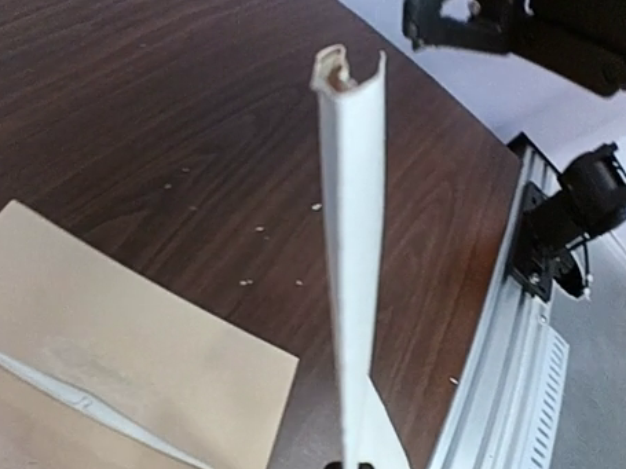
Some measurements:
**depth check: pixel <440, 153> vs pixel <568, 392>, which is farther
A: pixel <568, 392> B: pixel <440, 153>**
B

**depth check: pixel <516, 101> vs pixel <279, 362>, which is farther
A: pixel <279, 362> B: pixel <516, 101>**
B

**depth check: pixel <87, 11> vs pixel <21, 44>, which is farther
A: pixel <21, 44> B: pixel <87, 11>**
B

**Compute the depth of pixel <201, 329> in camera coordinates.
A: 49 inches B: 30 inches C: 11 inches D: 18 inches**
C

**From pixel <87, 11>, how far is pixel <201, 329>?
A: 13 inches B: 45 inches C: 24 inches D: 7 inches**
A

